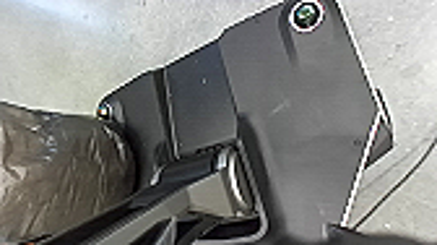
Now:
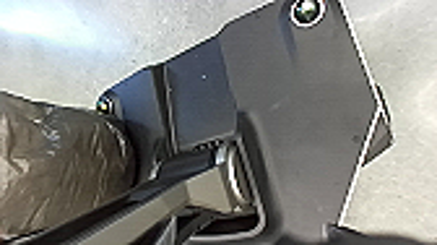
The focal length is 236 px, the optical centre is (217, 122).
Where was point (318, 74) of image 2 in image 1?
[318, 78]
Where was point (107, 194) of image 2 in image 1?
[108, 198]
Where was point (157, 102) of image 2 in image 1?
[157, 107]
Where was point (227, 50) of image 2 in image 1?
[227, 55]
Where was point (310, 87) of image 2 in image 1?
[311, 91]
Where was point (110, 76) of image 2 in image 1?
[111, 82]
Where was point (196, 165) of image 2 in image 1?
[198, 170]
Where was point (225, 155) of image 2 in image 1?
[226, 160]
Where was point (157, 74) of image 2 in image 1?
[157, 79]
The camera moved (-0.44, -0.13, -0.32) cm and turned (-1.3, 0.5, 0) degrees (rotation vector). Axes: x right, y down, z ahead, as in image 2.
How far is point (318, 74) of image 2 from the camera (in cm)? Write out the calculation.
Same point in image 1: (318, 78)
Lens distortion: small
Without the rotation = (318, 78) rotated by (1.3, -0.5, 0) degrees = (316, 73)
Parallax in x = 316 - 318 = -2 px, too small to triangulate
Depth ~ 40.1 cm
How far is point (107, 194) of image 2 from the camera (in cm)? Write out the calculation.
Same point in image 1: (108, 198)
Lens distortion: small
Without the rotation = (108, 198) rotated by (1.3, -0.5, 0) degrees = (106, 192)
Parallax in y = 192 - 194 = -2 px, too small to triangulate
Depth ~ 49.5 cm
